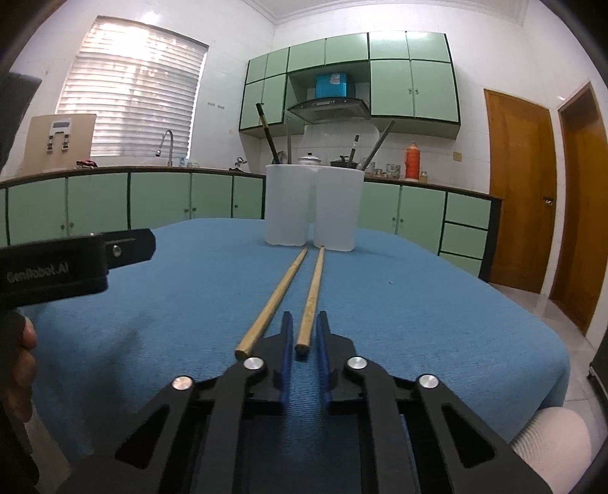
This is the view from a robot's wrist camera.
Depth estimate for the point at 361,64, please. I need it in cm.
162 cm
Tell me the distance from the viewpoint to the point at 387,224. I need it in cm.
175 cm
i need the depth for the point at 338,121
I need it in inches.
89 in
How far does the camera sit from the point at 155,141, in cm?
157 cm
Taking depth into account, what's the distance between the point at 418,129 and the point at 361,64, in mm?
851 mm
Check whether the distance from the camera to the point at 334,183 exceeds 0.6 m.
no
